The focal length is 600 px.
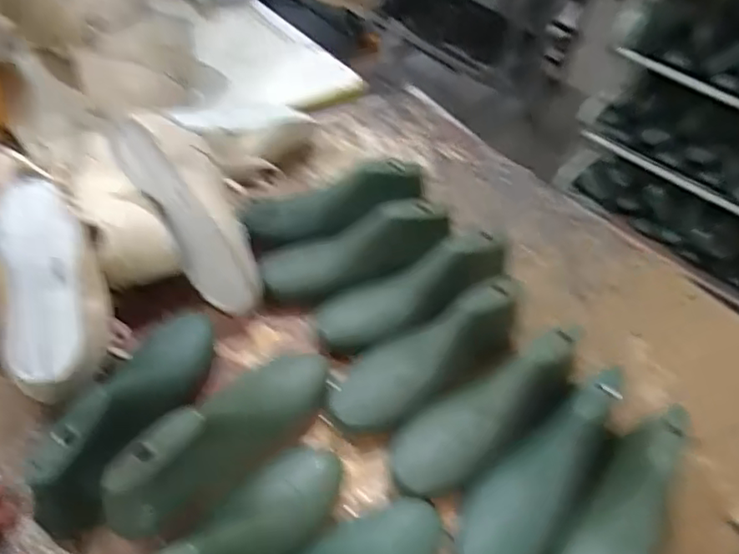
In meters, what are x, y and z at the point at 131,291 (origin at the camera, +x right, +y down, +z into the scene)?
(-0.272, 0.018, 0.693)

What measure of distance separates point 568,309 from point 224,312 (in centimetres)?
41.6

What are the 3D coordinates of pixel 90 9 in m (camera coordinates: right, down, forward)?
(-0.393, -0.374, 0.880)

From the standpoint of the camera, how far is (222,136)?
2.562 ft

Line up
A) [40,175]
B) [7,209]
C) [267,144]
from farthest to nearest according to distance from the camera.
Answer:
[267,144] > [40,175] > [7,209]

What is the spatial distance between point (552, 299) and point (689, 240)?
88.9 cm

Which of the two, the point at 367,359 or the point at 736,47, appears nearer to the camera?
the point at 367,359

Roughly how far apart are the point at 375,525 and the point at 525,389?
0.638 feet

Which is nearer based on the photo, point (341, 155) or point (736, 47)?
point (341, 155)

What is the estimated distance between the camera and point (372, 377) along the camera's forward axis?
0.657 m

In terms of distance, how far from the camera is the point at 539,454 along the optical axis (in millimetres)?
557

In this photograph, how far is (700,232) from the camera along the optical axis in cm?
142.4

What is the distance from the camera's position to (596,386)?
0.558 m

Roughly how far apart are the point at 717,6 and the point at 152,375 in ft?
3.978

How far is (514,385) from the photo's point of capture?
0.585m

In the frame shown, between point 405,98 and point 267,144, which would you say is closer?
point 267,144

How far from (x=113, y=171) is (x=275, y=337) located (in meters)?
0.277

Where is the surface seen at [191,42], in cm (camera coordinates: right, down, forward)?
(-29.0, -38.0, 101.5)

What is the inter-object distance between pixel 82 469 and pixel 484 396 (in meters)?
0.377

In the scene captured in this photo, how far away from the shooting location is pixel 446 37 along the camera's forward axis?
205.5 cm

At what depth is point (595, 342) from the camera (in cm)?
71.5

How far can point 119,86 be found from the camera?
0.857 metres

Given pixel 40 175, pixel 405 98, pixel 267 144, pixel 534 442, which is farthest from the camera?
pixel 405 98
